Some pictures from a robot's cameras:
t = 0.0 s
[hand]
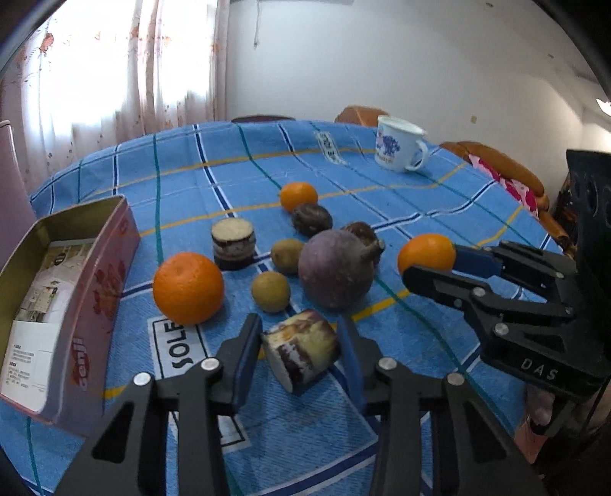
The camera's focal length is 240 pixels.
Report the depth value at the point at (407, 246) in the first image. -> I'd estimate 5.3 in.
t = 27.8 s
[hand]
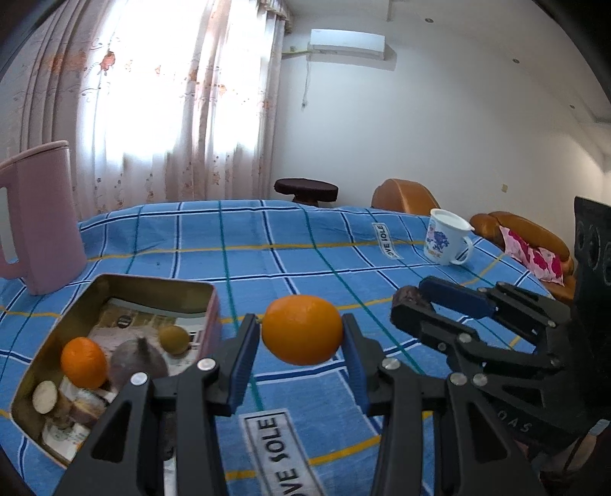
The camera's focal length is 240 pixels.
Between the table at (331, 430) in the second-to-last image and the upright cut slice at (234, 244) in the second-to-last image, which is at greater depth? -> The upright cut slice is farther.
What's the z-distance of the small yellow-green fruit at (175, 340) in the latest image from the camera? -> 6.8 in.
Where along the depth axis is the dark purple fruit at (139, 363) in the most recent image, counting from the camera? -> 4.7 in or so.
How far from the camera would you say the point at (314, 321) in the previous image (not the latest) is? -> Depth: 4.2 in.
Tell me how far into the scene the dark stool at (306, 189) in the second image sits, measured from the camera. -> It's 79.4 in away.
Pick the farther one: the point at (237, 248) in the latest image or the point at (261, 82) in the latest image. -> The farther one is the point at (261, 82) in the latest image.
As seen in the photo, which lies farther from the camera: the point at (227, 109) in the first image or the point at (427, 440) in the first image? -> Looks like the point at (227, 109) in the first image.
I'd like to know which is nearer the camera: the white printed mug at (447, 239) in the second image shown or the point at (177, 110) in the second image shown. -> Going with the white printed mug at (447, 239) in the second image shown.
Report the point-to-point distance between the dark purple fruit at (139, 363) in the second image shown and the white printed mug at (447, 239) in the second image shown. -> Roughly 19.8 in.
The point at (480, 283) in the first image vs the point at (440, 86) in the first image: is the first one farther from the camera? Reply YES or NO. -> NO
